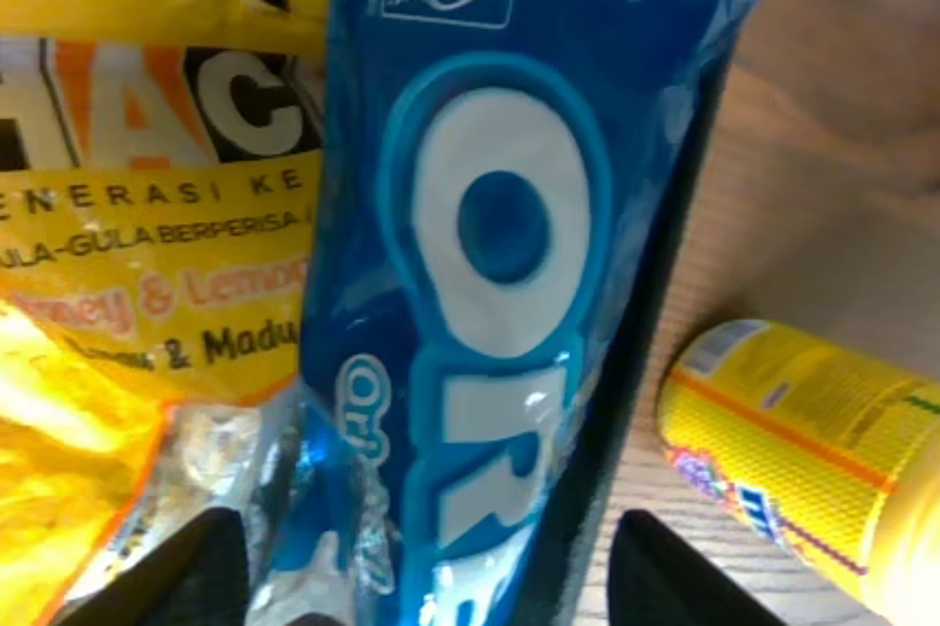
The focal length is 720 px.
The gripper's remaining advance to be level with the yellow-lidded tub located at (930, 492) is 4 cm.
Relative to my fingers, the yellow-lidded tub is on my right.
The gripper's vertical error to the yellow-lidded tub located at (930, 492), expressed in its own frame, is 3 cm down.
